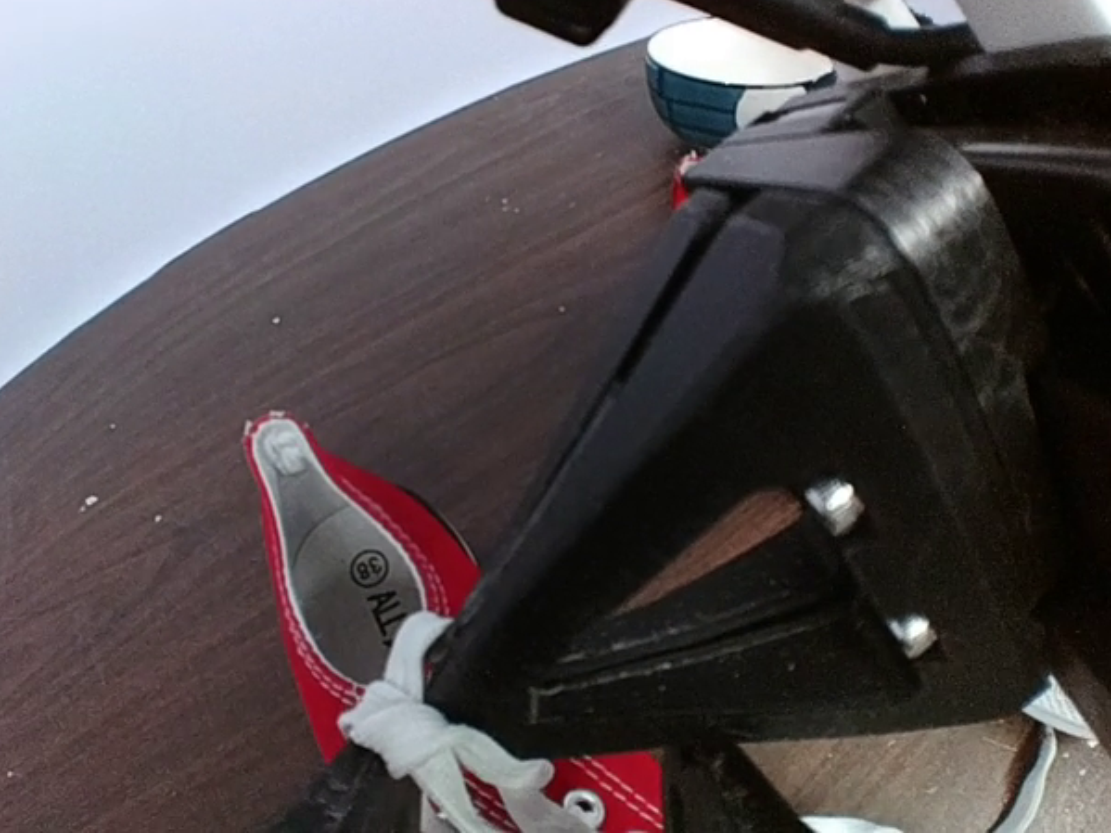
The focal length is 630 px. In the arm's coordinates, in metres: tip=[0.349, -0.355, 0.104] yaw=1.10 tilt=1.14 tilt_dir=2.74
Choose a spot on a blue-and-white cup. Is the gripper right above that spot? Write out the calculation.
Blue-and-white cup: pixel (716, 76)
Where the gripper would land: (540, 730)
Gap right in the image: about 0.092 m
Gap up in the image: about 0.298 m
Image right, in the arm's axes = (cos(yaw), sin(yaw)) = (cos(1.10), sin(1.10)) = (0.454, 0.891)
Image up, in the arm's axes = (-sin(yaw), cos(yaw)) = (-0.891, 0.454)
Move = gap right * image right + gap up * image up = 0.092 * (0.454, 0.891) + 0.298 * (-0.891, 0.454) = (-0.224, 0.217) m
New position = tip + move = (0.349, -0.355) + (-0.224, 0.217) = (0.125, -0.138) m
Length of the move = sqrt((-0.224)^2 + 0.217^2) = 0.312 m
Lined up (within 0.02 m)? 0.312 >= 0.02, so no
